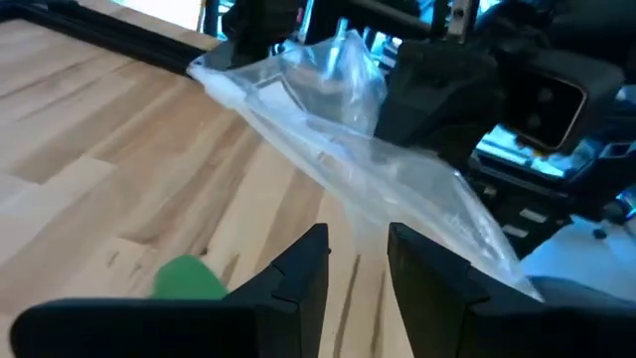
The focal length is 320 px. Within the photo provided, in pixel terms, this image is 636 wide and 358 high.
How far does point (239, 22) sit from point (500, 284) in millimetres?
476

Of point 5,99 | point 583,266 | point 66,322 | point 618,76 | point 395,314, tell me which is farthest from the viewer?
point 583,266

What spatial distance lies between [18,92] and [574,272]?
2079 millimetres

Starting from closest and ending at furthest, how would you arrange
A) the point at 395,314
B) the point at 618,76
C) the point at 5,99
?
1. the point at 618,76
2. the point at 395,314
3. the point at 5,99

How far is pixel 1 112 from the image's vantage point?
356 millimetres

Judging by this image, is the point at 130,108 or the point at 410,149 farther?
the point at 130,108

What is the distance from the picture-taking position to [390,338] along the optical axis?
0.29 m

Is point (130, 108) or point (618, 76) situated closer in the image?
point (618, 76)

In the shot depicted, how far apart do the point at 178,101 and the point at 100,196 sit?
0.20 meters

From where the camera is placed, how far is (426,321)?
0.07m

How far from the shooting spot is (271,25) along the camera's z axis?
447mm

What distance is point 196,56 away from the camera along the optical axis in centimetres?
53.5

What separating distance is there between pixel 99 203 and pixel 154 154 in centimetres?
8.6

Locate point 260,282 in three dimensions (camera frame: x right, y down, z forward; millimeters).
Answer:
(-12, 20, 65)

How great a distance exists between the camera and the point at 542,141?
0.20m

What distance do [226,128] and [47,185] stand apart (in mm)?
208

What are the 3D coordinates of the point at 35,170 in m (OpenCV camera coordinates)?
(-0.284, -0.012, 0.316)

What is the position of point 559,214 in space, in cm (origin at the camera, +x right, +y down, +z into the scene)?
(39.5, 5.3, 52.6)

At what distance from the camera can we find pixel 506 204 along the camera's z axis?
53.7 cm

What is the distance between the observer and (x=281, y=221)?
0.36 metres

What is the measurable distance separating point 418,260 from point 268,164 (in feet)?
1.17

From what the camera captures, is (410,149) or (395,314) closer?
(410,149)

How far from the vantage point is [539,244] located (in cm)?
57.0
